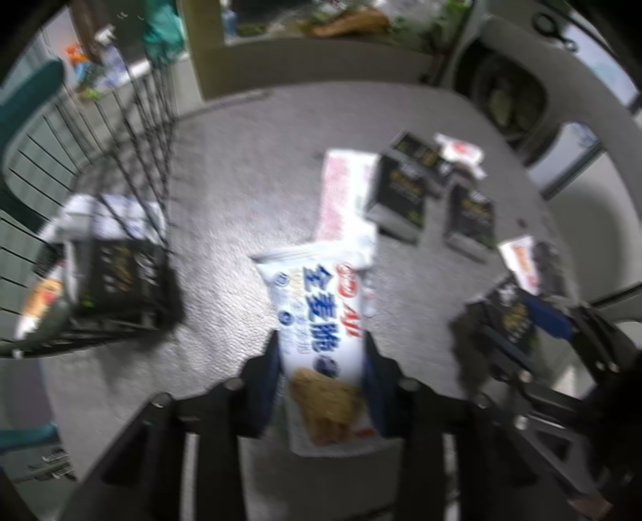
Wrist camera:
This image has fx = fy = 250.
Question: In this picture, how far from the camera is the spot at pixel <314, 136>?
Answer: Approx. 0.213 m.

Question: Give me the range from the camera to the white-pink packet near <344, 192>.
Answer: Approx. 0.182 m.

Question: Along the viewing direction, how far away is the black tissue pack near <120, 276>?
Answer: Approx. 0.106 m.

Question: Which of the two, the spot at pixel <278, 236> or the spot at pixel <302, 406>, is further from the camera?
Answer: The spot at pixel <278, 236>.

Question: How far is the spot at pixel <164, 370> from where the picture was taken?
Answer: Approx. 0.140 m.

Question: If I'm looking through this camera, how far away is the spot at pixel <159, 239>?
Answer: Approx. 0.158 m.

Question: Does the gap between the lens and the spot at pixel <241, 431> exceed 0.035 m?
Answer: Yep.

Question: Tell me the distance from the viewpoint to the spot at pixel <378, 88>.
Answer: Approx. 0.255 m.

